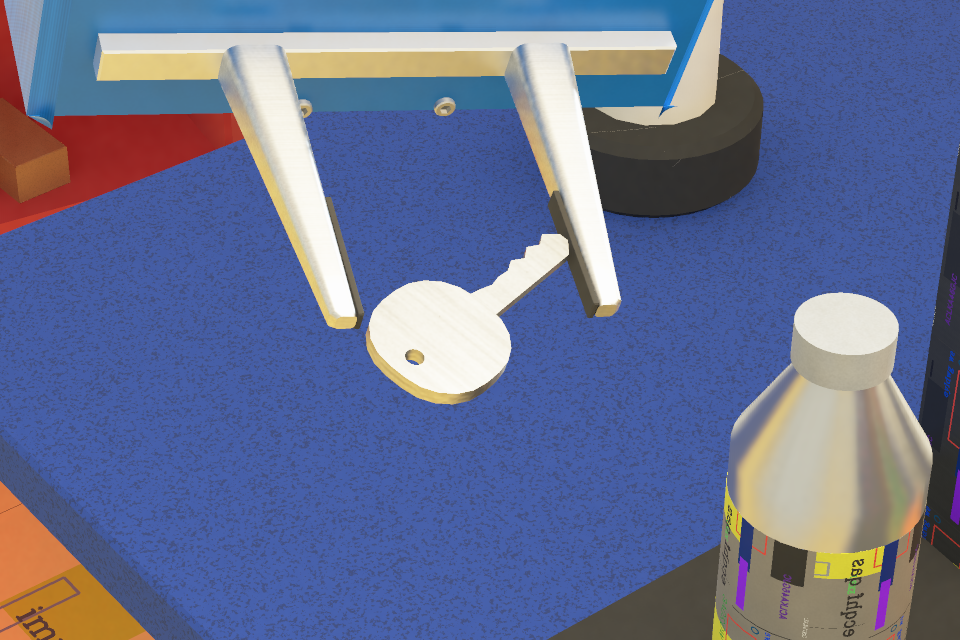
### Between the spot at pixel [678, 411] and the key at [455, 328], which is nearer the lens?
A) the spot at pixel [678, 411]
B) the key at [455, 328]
B

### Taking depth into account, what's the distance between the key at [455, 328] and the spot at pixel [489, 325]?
0.7 centimeters

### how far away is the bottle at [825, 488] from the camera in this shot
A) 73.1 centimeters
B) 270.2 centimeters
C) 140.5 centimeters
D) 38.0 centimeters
A

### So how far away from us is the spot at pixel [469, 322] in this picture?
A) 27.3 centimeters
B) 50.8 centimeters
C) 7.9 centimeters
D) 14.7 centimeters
B

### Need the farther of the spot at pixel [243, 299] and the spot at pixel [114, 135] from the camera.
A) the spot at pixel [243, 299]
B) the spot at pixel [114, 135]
B

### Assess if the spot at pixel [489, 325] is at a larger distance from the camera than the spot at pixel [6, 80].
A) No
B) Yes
A

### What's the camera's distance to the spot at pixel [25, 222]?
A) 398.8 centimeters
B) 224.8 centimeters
B

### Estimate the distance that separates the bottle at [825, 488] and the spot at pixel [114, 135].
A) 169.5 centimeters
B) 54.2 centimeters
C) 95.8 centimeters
A

